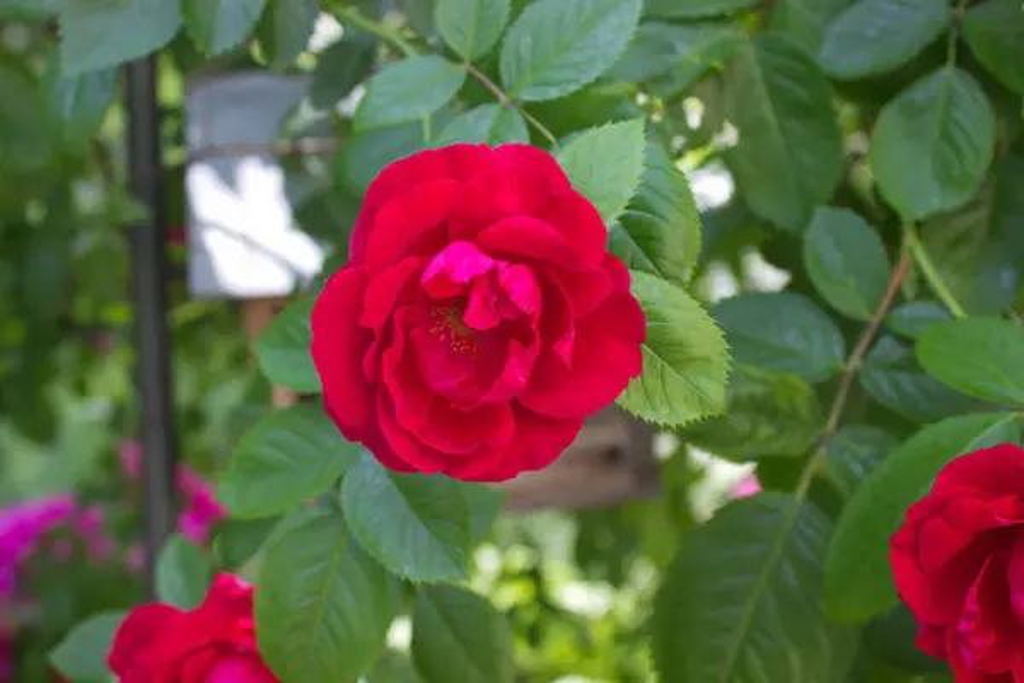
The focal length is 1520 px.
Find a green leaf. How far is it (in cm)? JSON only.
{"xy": [890, 506], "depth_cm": 41.2}
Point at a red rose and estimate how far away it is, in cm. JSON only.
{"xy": [473, 316], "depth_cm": 35.2}
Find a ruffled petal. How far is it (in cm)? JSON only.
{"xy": [343, 350], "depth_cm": 36.4}
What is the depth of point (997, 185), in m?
0.502
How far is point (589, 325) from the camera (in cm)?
36.0
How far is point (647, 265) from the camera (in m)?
0.398
